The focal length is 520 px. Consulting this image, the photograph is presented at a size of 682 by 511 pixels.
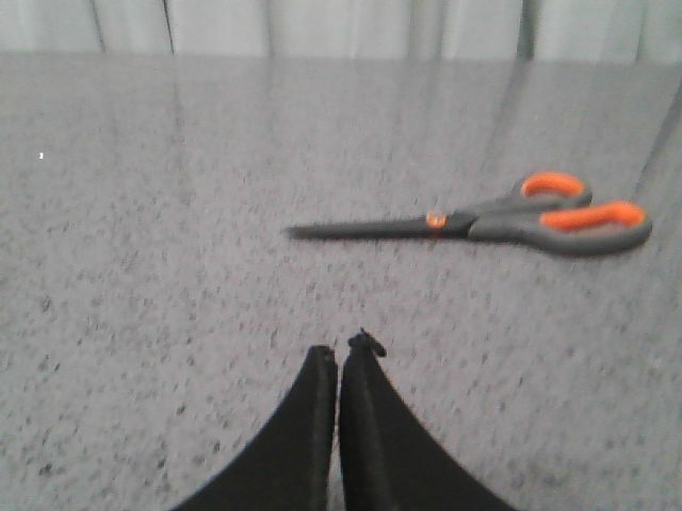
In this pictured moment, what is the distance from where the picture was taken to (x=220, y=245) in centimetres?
26.3

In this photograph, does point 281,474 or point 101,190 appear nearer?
point 281,474

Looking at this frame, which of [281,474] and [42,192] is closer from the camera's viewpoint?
[281,474]

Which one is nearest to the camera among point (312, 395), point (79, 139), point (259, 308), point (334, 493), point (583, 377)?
point (312, 395)

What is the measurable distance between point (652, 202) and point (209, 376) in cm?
28.7

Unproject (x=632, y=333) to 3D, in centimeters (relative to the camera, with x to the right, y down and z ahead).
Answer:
(12.1, 4.2, 22.1)

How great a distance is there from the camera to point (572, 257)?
0.889 feet

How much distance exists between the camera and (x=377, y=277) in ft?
0.809

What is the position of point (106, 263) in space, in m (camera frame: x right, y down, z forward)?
(-0.109, 0.014, 0.245)

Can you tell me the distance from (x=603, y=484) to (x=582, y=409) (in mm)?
29

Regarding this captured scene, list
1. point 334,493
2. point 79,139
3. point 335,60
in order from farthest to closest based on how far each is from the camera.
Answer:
point 335,60
point 79,139
point 334,493

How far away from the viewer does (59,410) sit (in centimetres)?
17.3

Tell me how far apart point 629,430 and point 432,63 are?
495 millimetres

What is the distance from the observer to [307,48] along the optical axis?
594 mm

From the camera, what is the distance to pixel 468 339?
0.697 feet

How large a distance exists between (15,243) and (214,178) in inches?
4.46

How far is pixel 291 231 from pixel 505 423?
144 mm

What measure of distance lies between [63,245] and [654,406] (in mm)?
261

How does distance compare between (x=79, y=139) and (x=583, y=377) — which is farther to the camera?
(x=79, y=139)

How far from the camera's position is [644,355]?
0.210m

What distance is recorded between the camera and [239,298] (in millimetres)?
227

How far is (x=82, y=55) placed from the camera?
0.558 metres

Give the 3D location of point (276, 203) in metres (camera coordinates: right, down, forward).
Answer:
(-0.038, -0.018, 0.304)
